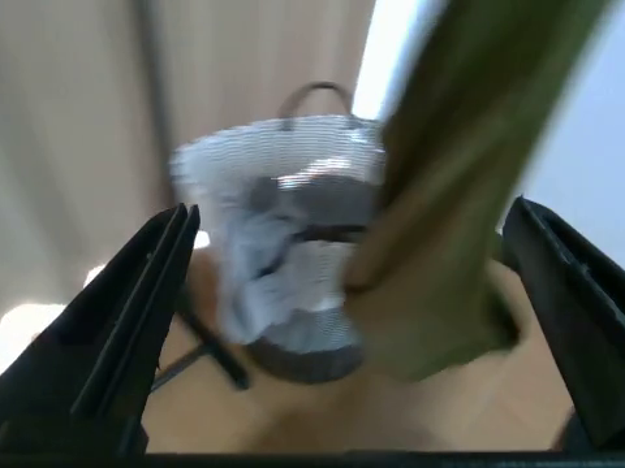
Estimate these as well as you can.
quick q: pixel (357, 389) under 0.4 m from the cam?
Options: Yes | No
No
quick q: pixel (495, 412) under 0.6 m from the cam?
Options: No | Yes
No
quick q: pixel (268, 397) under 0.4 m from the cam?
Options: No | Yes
No
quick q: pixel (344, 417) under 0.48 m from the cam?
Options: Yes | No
No
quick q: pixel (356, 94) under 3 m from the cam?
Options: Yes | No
Yes
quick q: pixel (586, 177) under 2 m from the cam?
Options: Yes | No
Yes
